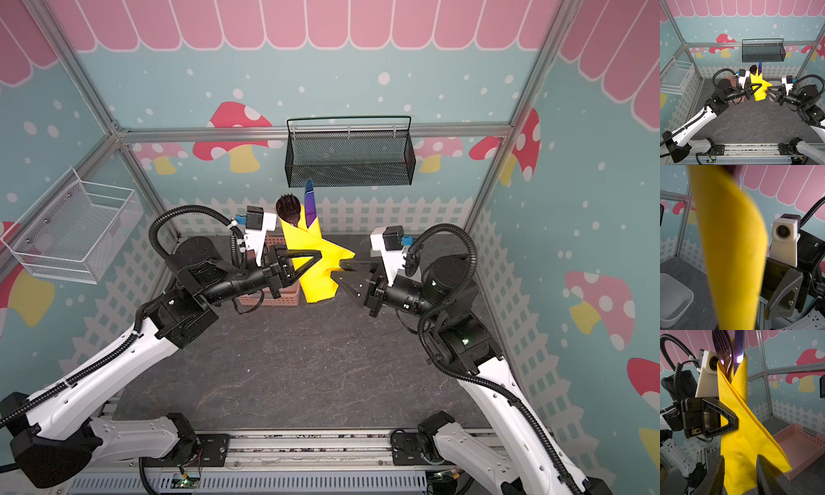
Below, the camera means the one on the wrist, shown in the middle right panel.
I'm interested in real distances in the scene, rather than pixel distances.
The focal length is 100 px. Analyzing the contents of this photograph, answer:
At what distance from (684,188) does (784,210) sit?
62.6 centimetres

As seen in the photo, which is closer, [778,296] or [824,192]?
[778,296]

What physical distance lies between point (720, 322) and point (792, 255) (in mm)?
152

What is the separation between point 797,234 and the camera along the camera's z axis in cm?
16.5

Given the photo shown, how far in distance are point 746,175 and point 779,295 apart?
2.034 ft

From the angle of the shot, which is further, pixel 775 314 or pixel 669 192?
pixel 669 192

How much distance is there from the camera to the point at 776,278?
18.8 cm

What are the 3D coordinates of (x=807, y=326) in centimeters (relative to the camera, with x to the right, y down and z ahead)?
(24.2, 27.6, 41.8)

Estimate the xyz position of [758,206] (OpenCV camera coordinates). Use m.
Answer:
(0.095, -0.228, 0.601)

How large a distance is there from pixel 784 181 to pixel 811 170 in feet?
0.41

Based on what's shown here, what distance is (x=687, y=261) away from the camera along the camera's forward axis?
0.85 metres

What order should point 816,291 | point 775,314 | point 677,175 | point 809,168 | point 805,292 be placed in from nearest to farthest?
1. point 775,314
2. point 805,292
3. point 816,291
4. point 809,168
5. point 677,175

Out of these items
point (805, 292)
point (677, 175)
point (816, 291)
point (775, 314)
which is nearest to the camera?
point (775, 314)

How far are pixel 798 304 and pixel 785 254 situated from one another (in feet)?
0.27

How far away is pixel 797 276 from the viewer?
0.513ft

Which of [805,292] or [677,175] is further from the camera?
[677,175]

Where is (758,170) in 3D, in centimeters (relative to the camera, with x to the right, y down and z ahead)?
(8.9, -39.7, 54.8)

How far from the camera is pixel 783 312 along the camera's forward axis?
0.509 ft

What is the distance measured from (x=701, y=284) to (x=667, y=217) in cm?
45.0

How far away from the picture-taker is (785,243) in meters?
0.18

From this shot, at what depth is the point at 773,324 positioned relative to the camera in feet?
2.13

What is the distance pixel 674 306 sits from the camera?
506 millimetres

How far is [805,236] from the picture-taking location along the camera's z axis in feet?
0.75
